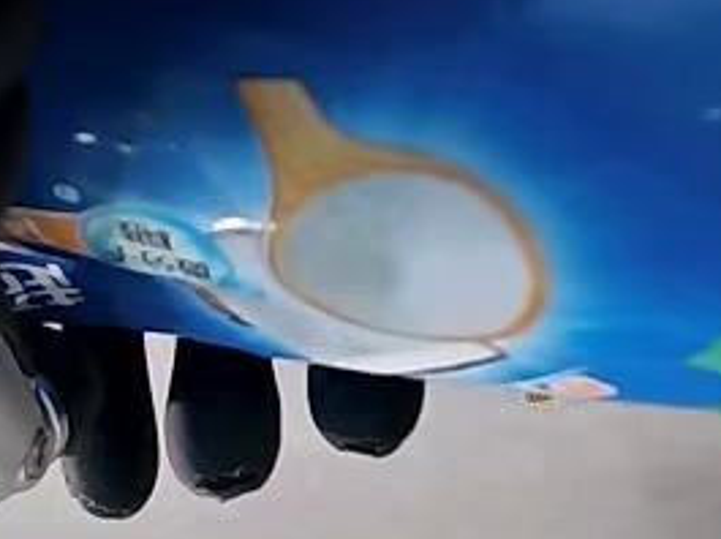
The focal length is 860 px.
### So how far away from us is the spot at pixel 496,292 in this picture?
approximately 0.079 m

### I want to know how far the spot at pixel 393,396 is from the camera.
approximately 0.141 m

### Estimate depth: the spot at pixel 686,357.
approximately 0.080 m

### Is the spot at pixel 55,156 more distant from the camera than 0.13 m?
no

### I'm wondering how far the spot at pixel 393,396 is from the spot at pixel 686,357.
approximately 0.066 m

